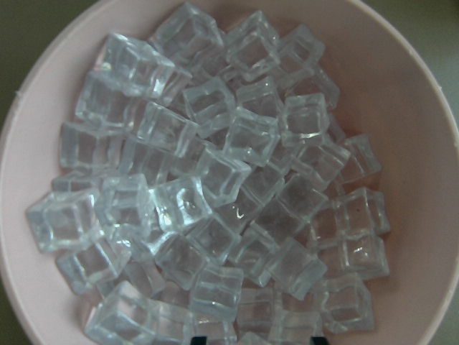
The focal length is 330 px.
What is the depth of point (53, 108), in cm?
14.4
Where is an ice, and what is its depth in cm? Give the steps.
Position in the image: (252, 136)
Opposite edges: (229, 129), (275, 145)
Apparent size = √((275 - 229)² + (145 - 129)²) = 49 px
True size ≈ 2.7 cm
Depth = focal length · true size / apparent size = 330 · 2.7 / 49 = 18.2 cm
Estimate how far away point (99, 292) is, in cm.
15.6
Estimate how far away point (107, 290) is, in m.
0.158
